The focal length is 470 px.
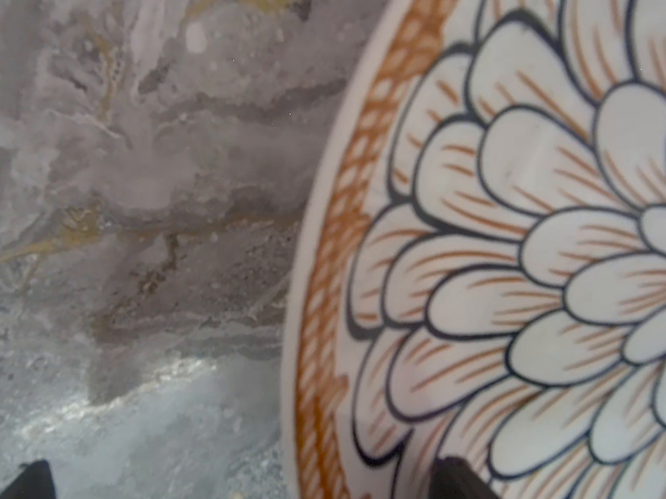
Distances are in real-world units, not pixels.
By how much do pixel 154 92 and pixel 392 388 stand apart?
0.235 ft

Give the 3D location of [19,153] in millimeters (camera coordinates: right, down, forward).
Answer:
(-64, -18, 84)

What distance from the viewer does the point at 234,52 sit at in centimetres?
8.8

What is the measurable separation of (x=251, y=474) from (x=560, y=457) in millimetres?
71

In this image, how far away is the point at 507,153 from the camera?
0.318 feet

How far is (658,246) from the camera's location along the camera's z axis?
4.37 inches

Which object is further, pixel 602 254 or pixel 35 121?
pixel 602 254

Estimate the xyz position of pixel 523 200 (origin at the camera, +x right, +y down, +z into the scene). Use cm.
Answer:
(3.6, -0.9, 10.1)

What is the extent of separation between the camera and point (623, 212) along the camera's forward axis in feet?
0.351

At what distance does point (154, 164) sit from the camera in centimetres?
9.1

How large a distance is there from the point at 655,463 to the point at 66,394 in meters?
0.138

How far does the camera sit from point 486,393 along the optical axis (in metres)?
0.111

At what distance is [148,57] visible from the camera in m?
0.085

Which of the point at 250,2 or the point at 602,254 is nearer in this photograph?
the point at 250,2

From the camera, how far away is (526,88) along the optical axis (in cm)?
9.4

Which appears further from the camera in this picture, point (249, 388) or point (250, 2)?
point (249, 388)

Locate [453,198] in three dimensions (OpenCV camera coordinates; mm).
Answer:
(21, -9, 95)

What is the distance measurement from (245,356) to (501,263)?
0.189ft

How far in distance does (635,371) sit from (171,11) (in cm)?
12.2

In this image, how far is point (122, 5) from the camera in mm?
81
